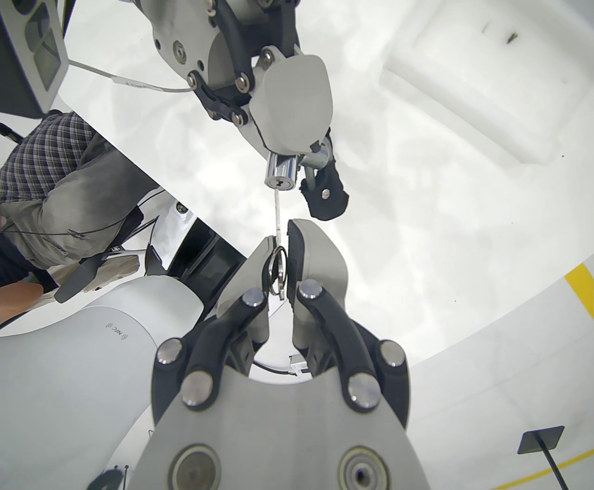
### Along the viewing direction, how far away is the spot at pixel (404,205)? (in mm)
365 millimeters

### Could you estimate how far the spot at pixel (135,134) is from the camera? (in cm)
42.8 centimeters

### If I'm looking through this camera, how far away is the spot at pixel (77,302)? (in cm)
153.7 centimeters

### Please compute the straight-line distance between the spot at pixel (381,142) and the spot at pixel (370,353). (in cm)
34.5 centimeters

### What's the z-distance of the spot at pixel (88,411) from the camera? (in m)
0.255 meters

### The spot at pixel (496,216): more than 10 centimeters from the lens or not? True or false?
true

